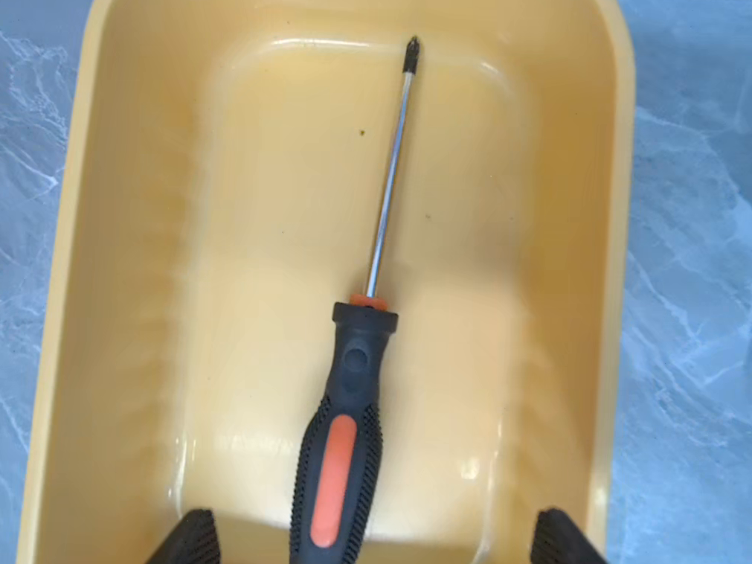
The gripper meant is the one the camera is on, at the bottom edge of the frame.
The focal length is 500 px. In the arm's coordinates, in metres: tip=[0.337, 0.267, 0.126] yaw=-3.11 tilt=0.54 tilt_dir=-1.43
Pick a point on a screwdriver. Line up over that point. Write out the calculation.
Screwdriver: pixel (339, 457)
Going straight down, the gripper lands at: (401, 403)
Error right in the image ≈ -0.020 m
Error up in the image ≈ -0.011 m
Image right, in the arm's axes = (cos(yaw), sin(yaw)) = (cos(-3.11), sin(-3.11)) = (-1.000, -0.032)
Image up, in the arm's axes = (-sin(yaw), cos(yaw)) = (0.032, -1.000)
Move = error right × image right + error up × image up = -0.020 × (-1.000, -0.032) + (-0.011) × (0.032, -1.000) = (0.020, 0.012) m
Goal = tip + move = (0.337, 0.267) + (0.020, 0.012) = (0.357, 0.279) m
Distance to move = √(0.020² + 0.012²) = 0.023 m
Lined up before the move (within 0.02 m)? 0.023 ≥ 0.02, so no
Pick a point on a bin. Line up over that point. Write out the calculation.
Bin: pixel (265, 1)
Going straight down, the gripper lands at: (401, 403)
Error right in the image ≈ -0.049 m
Error up in the image ≈ 0.146 m
Image right, in the arm's axes = (cos(yaw), sin(yaw)) = (cos(-3.11), sin(-3.11)) = (-1.000, -0.032)
Image up, in the arm's axes = (-sin(yaw), cos(yaw)) = (0.032, -1.000)
Move = error right × image right + error up × image up = -0.049 × (-1.000, -0.032) + 0.146 × (0.032, -1.000) = (0.054, -0.144) m
Goal = tip + move = (0.337, 0.267) + (0.054, -0.144) = (0.391, 0.123) m
Distance to move = √(0.054² + (-0.144)²) = 0.154 m
Lined up before the move (within 0.02 m)? 0.154 ≥ 0.02, so no
